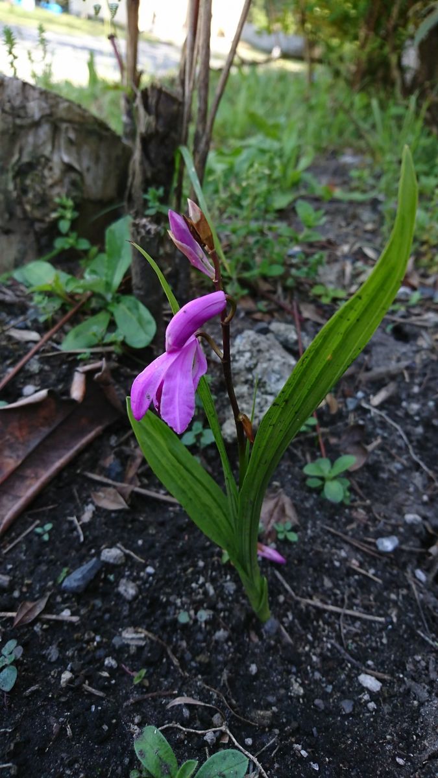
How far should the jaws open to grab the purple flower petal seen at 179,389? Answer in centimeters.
1.0 centimeters.
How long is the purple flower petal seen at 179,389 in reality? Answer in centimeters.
3.2 centimeters.
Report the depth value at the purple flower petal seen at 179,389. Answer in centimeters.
23.6 centimeters.
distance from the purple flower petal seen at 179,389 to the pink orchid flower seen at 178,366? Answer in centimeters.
0.8 centimeters.
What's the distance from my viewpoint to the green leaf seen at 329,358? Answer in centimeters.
24.2 centimeters.
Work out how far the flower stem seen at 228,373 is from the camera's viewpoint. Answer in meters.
0.265 meters.
